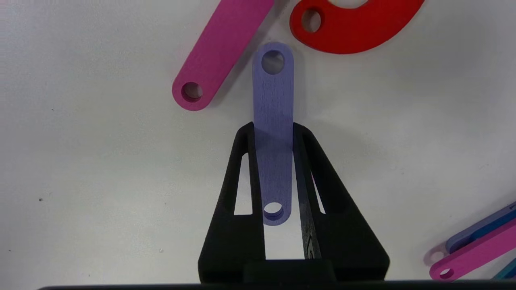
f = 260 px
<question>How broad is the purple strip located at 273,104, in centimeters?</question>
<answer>About 1.7 centimeters, judging by the image.</answer>
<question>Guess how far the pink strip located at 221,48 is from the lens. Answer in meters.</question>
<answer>About 0.110 meters from the camera.</answer>
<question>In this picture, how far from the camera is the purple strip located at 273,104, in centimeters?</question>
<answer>Its depth is about 11.2 centimeters.</answer>
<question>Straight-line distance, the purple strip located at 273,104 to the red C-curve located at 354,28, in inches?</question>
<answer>~1.9 inches</answer>
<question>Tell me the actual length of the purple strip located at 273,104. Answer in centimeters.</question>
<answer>About 8.6 centimeters.</answer>
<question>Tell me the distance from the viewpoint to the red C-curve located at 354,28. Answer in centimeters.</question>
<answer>About 11.3 centimeters from the camera.</answer>
